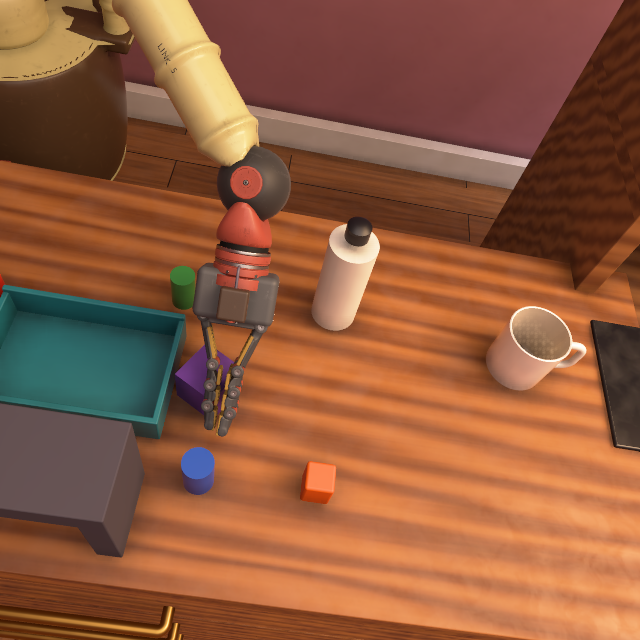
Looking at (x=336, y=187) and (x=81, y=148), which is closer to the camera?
(x=81, y=148)

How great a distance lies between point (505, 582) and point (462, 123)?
1.86 meters

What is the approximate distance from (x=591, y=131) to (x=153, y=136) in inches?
64.98

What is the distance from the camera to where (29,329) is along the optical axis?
0.80 m

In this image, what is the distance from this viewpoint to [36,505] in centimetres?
54.9

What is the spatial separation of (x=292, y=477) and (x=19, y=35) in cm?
90.9

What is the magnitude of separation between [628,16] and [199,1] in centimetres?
141.5

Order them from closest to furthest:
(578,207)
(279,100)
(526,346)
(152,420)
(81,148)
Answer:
(152,420) < (526,346) < (578,207) < (81,148) < (279,100)

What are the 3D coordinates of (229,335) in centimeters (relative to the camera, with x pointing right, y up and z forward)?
(-13.0, -2.2, 85.7)

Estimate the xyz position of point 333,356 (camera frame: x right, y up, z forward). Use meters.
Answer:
(0.020, -0.053, 0.865)

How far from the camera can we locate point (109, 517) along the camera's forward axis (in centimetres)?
57.4

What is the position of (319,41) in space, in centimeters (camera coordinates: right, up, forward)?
(-0.2, 93.7, 201.4)

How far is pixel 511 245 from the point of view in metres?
1.32

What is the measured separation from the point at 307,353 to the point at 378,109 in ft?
5.25

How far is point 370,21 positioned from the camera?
6.367 feet

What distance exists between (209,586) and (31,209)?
0.62 m

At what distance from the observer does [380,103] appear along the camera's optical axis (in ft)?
7.19

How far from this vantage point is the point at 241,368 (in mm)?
692

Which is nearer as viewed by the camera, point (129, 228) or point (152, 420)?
point (152, 420)

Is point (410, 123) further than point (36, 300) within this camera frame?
Yes

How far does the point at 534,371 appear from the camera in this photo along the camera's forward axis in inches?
32.56

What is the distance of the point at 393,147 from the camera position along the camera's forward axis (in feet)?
7.43

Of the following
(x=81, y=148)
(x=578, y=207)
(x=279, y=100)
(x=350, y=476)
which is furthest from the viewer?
(x=279, y=100)
